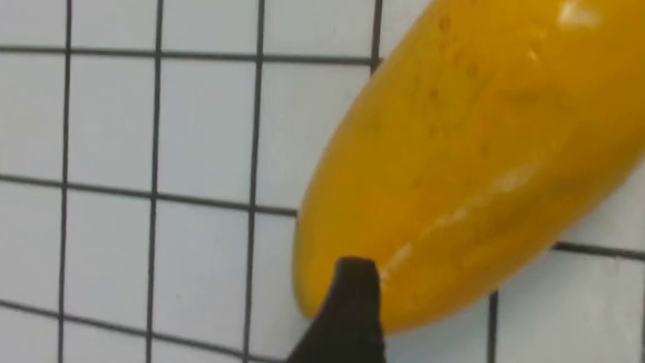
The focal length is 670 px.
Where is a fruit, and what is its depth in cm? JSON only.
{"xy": [534, 84], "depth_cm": 13.5}
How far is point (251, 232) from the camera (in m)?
0.220
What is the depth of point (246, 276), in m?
0.221
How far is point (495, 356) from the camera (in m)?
0.192
